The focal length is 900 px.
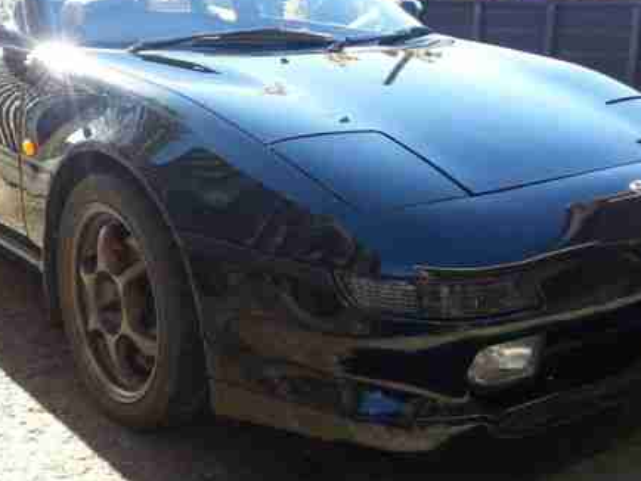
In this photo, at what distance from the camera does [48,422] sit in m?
2.67

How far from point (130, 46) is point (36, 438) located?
1.21 metres

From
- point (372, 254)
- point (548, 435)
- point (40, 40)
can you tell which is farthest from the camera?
point (40, 40)

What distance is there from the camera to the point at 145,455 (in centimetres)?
249

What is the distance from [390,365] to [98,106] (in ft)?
3.73

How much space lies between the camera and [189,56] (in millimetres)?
2697

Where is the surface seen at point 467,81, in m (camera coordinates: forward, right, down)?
(2.74, 0.45, -0.49)

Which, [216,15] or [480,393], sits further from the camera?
[216,15]

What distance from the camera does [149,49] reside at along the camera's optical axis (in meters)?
2.77

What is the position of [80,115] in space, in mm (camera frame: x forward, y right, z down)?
(2532, -679, -353)

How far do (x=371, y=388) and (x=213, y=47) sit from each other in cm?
136

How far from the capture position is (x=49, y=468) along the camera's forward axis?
244 centimetres

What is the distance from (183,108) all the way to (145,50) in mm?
560

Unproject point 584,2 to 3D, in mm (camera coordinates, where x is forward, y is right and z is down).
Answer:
(5013, 1492, -1349)

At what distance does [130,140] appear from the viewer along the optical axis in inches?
92.2

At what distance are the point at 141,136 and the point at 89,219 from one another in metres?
0.39

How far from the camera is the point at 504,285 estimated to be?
6.30ft

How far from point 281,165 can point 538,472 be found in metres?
1.07

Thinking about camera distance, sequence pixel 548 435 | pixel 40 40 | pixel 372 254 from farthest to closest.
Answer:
pixel 40 40 → pixel 548 435 → pixel 372 254

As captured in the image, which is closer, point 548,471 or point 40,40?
point 548,471

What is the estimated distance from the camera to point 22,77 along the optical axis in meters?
2.82

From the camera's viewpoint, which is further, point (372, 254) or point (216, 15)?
point (216, 15)

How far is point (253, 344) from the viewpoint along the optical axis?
210cm
